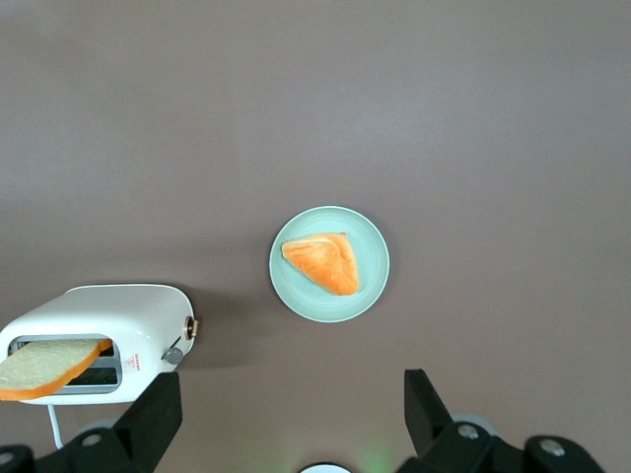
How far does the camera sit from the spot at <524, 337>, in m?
Roughly 0.683 m from the viewpoint.
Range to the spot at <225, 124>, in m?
0.615 m or so.
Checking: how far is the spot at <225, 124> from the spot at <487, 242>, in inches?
Just about 19.1 in.
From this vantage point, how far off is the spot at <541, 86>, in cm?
Approximately 61.3 cm.
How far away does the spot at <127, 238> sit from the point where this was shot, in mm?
About 644 mm.
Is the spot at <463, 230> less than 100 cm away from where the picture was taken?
yes
